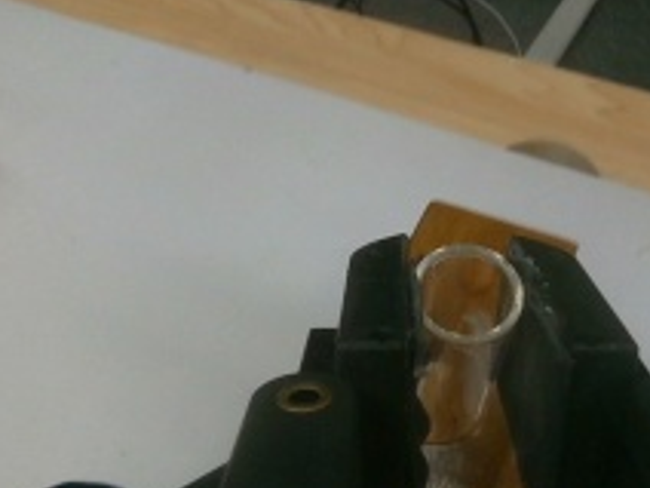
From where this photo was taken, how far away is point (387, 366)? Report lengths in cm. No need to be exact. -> Its depth is about 7cm.
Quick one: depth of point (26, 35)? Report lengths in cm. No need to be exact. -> 37cm from the camera.
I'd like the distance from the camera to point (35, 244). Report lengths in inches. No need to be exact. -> About 11in.
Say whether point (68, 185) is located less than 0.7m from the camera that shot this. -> Yes
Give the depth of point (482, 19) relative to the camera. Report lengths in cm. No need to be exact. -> That's 150cm.
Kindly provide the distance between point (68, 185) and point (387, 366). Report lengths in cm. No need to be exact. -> About 25cm.
